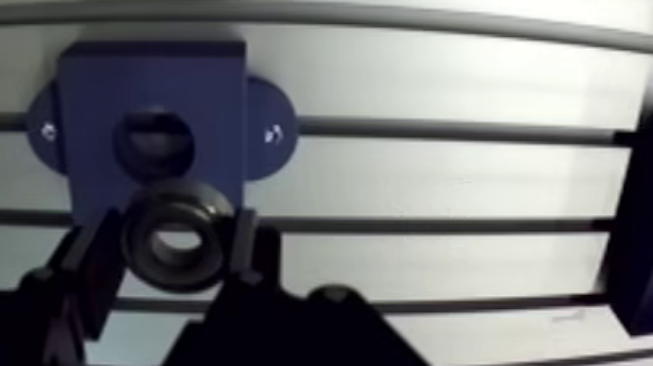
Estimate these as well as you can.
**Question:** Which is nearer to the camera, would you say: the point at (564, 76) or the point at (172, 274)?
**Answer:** The point at (172, 274)

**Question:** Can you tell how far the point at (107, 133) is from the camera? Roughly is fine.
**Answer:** Around 24 centimeters

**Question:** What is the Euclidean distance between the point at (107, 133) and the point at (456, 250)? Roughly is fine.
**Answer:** Around 18 centimeters

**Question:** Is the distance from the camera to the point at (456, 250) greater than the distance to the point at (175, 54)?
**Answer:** Yes

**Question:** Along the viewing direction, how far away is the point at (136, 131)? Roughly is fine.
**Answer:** Around 25 centimeters

